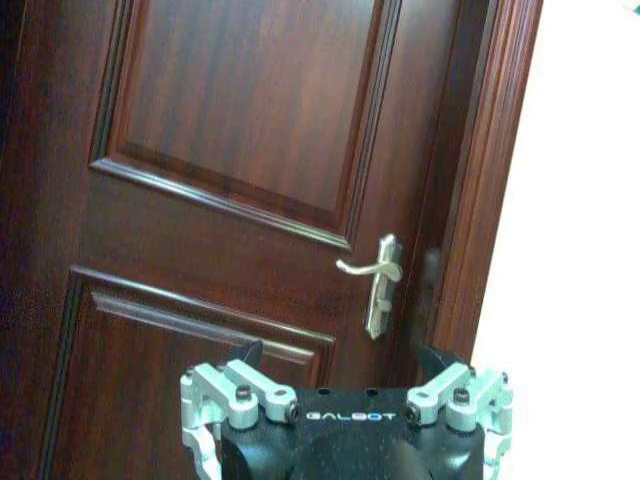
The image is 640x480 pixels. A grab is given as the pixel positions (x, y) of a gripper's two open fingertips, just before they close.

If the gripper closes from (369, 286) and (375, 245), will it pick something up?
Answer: Yes

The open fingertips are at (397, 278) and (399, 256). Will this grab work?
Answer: No

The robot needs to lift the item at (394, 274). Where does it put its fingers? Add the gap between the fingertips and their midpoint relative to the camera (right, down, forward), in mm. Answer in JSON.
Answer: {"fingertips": [[365, 278], [367, 253]], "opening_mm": 33, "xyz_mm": [74, 29, 578]}

